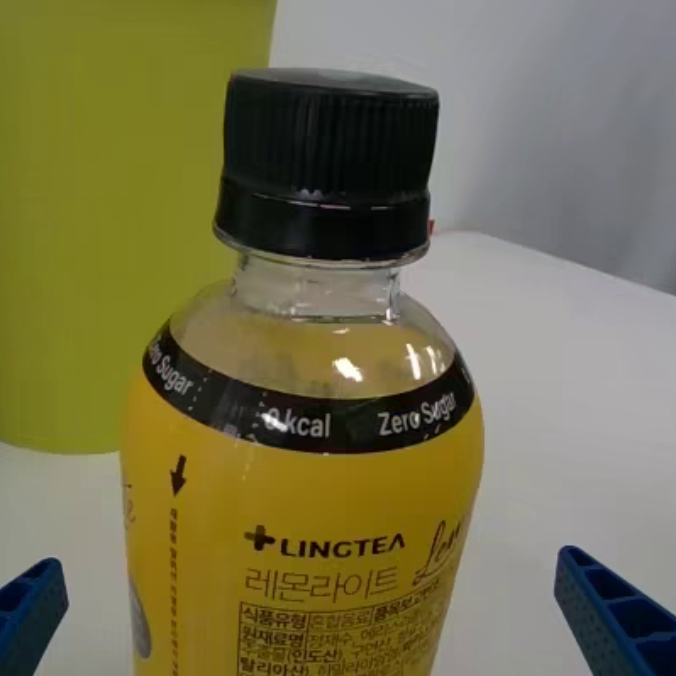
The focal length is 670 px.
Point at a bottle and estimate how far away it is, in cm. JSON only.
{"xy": [304, 568], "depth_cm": 9.2}
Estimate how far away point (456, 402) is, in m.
0.099
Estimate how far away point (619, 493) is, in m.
0.362
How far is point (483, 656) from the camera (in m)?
0.259
